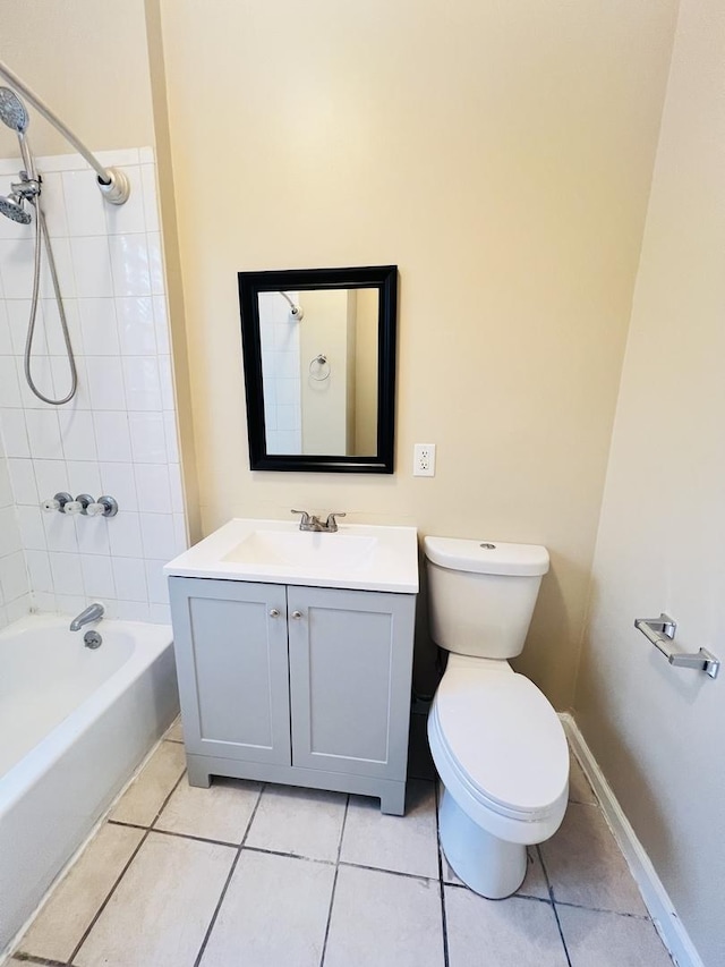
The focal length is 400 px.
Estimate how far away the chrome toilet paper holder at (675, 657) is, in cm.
100.7
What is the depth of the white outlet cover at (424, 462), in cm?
149.0
